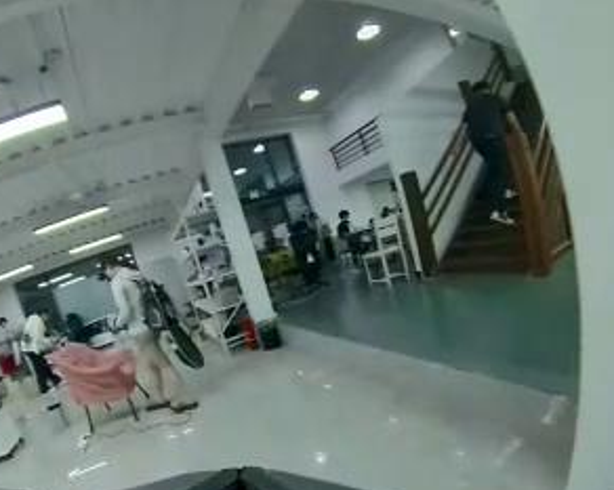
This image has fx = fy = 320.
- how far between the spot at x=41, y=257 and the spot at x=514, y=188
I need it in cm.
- 611.6 cm.
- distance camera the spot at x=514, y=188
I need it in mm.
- 3525 mm.
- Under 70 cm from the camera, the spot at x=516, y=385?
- Nope.
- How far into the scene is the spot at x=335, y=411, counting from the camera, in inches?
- 75.7 in.
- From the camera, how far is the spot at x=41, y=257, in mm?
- 3555 mm.
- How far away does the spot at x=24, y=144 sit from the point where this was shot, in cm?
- 232.8 cm.
